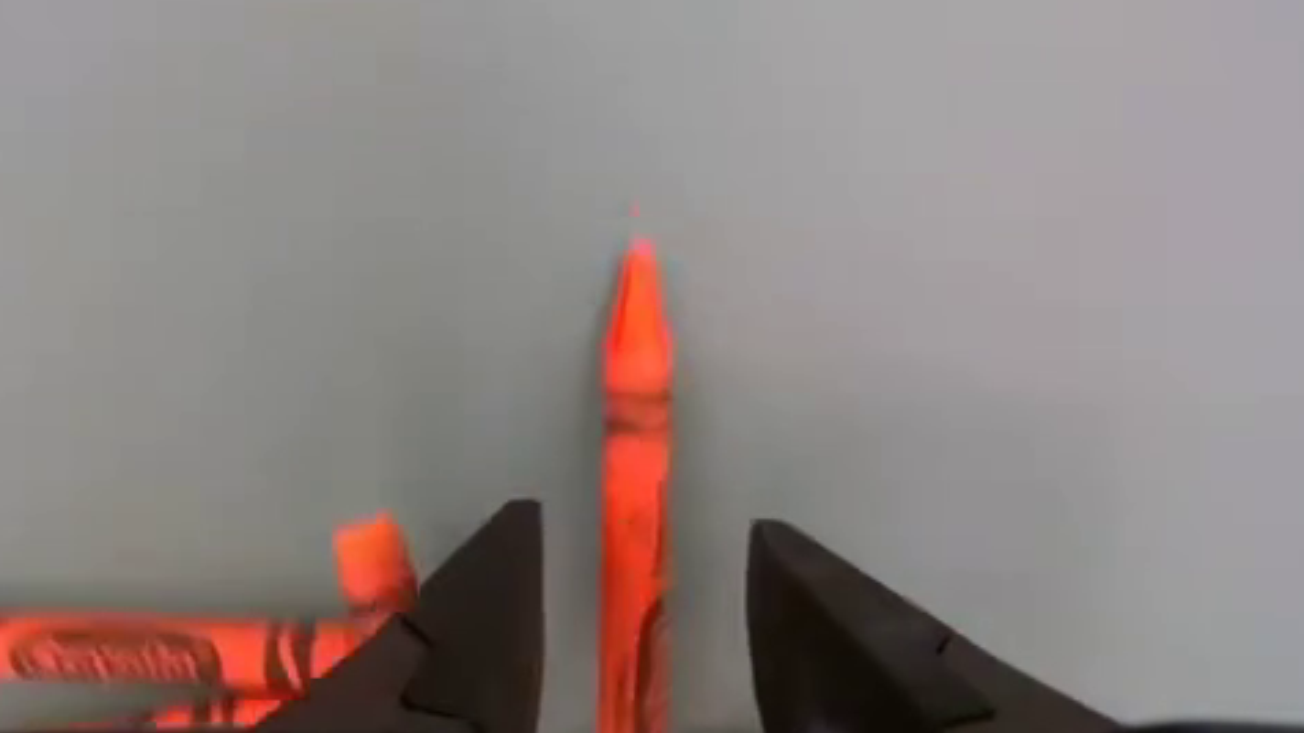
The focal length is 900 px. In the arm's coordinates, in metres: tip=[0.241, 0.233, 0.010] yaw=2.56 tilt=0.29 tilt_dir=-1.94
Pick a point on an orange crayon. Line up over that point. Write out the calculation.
Orange crayon: pixel (632, 503)
Spot straight below the gripper: (645, 557)
Offset right in the image ≈ -0.002 m
Offset up in the image ≈ 0.006 m
Image right, in the arm's axes = (cos(yaw), sin(yaw)) = (cos(2.56), sin(2.56)) = (-0.836, 0.549)
Image up, in the arm's axes = (-sin(yaw), cos(yaw)) = (-0.549, -0.836)
Move = offset right · image right + offset up · image up = -0.002 · (-0.836, 0.549) + 0.006 · (-0.549, -0.836) = (-0.002, -0.006) m
New position = tip + move = (0.241, 0.233) + (-0.002, -0.006) = (0.239, 0.227) m
Distance to move = √((-0.002)² + (-0.006)²) = 0.006 m
Lined up before moving (within 0.02 m)? 0.006 < 0.02, so yes
